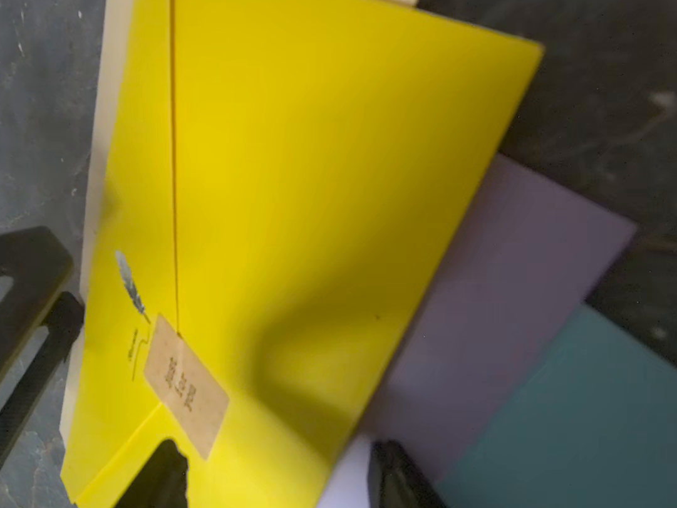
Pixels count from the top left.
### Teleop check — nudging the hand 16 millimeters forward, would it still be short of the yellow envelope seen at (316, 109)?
Yes

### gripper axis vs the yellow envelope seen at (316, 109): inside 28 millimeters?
No

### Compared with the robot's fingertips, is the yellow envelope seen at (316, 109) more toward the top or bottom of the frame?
Top

